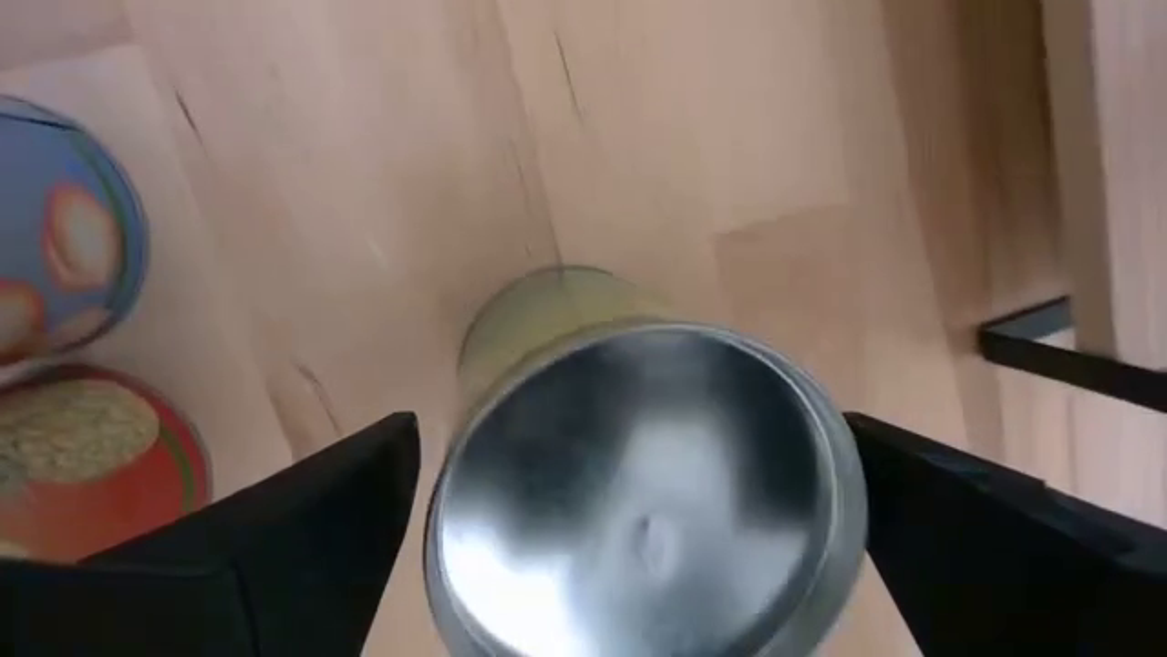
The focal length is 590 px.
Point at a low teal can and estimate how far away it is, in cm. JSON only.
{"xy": [75, 238], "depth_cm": 13.9}
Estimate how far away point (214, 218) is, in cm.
16.4
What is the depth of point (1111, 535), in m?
0.062
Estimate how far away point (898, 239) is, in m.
0.195
